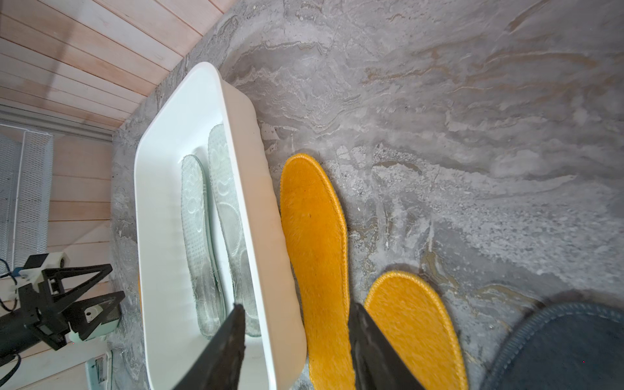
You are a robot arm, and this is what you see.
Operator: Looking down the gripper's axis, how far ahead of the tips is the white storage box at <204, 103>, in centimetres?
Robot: 27 centimetres along the approach axis.
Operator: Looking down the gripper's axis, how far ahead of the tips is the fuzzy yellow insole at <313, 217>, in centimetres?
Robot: 13 centimetres along the approach axis.
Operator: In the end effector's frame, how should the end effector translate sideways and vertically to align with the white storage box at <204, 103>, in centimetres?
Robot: You'd move 14 centimetres to the left and 5 centimetres up.
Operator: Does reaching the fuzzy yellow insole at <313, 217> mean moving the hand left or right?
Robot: From what I can see, right.
